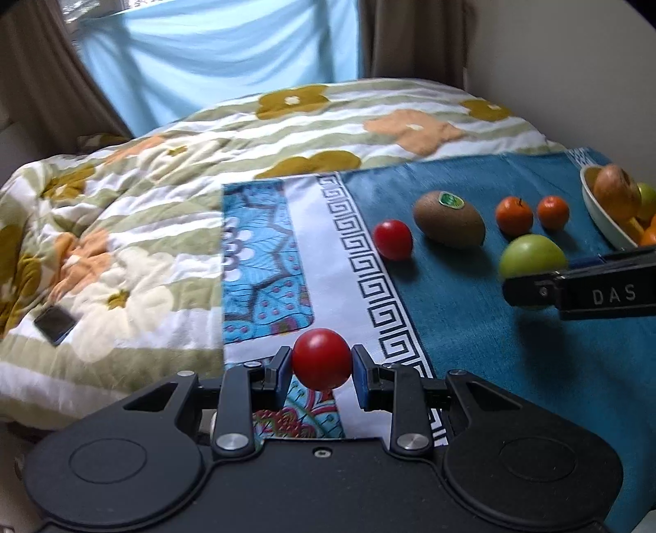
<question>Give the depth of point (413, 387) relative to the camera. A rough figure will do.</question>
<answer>~9 cm.</answer>
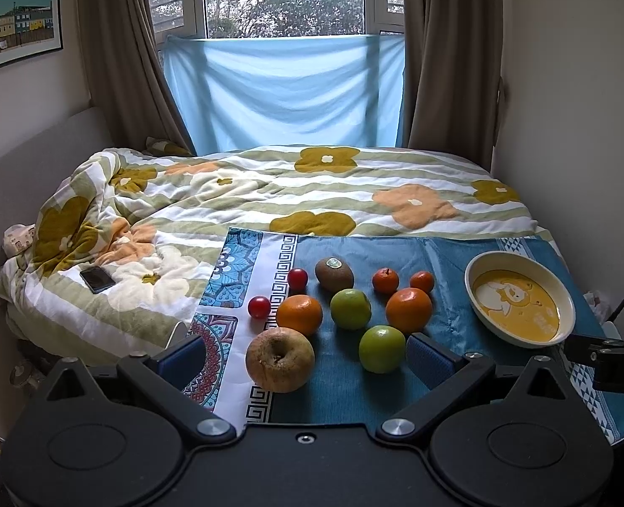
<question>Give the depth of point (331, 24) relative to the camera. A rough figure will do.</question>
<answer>~133 cm.</answer>
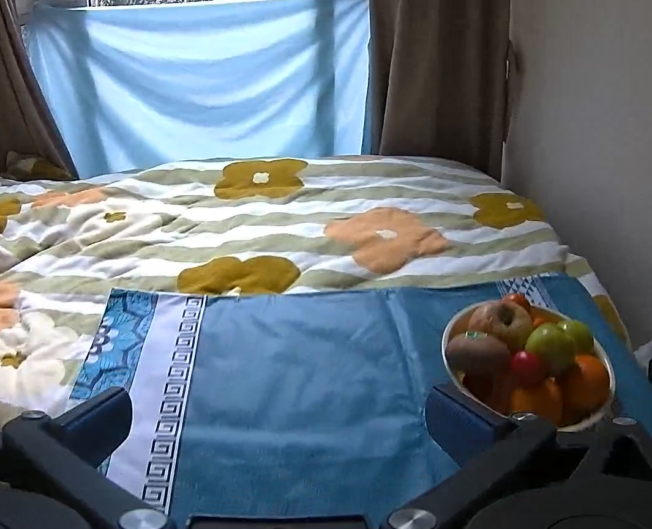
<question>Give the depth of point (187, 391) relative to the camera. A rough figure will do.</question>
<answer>~44 cm.</answer>
